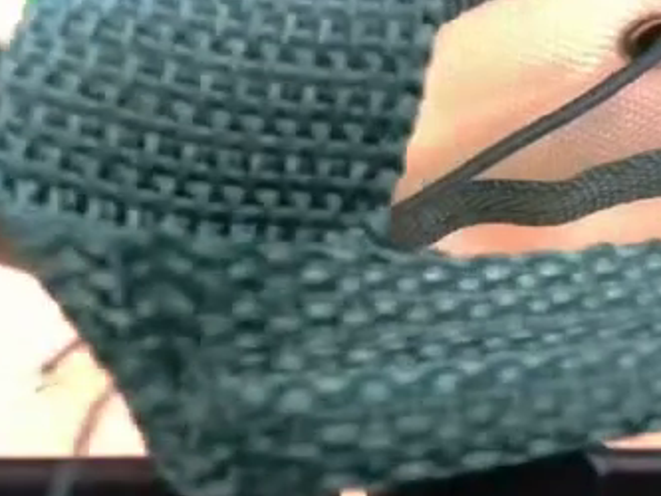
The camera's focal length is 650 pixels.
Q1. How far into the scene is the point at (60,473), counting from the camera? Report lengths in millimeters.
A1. I'd estimate 36 mm.

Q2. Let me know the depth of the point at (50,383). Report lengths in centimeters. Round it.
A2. Estimated at 22 cm.

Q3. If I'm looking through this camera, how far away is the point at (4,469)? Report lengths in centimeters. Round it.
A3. Looks like 4 cm.

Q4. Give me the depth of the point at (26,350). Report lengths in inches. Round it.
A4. Its depth is about 9 in.

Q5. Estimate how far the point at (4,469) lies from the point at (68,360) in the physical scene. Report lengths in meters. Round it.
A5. Best guess: 0.21 m.

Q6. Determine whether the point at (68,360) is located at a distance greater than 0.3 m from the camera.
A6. Nope

